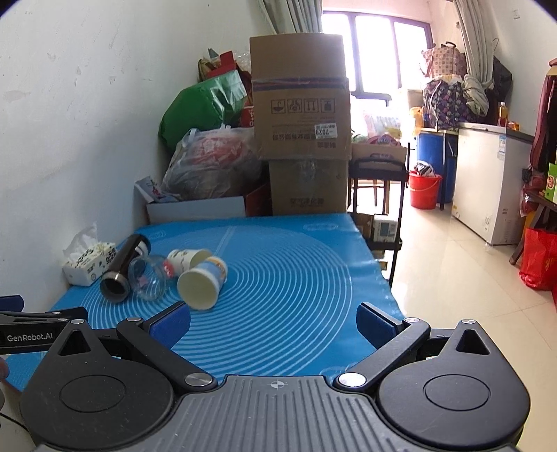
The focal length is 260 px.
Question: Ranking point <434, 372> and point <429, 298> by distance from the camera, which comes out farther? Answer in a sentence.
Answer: Between point <434, 372> and point <429, 298>, the more distant from the lens is point <429, 298>.

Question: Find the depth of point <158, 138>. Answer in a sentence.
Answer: From the look of it, point <158, 138> is 90.8 cm from the camera.

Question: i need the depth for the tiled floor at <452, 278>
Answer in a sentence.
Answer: In this image, the depth of the tiled floor at <452, 278> is roughly 117.3 cm.

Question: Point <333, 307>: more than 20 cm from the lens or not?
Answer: Yes.

